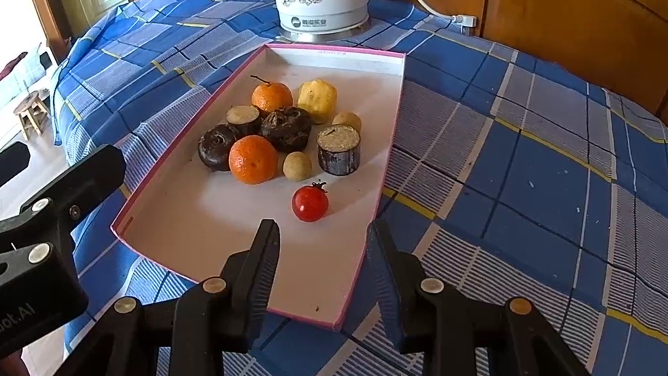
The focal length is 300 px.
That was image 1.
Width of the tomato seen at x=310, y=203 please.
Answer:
0.027 metres
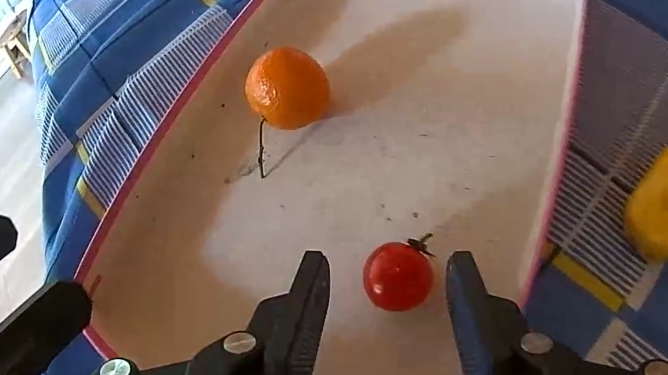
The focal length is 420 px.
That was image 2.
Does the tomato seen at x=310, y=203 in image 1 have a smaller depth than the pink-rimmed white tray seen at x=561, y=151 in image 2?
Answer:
No
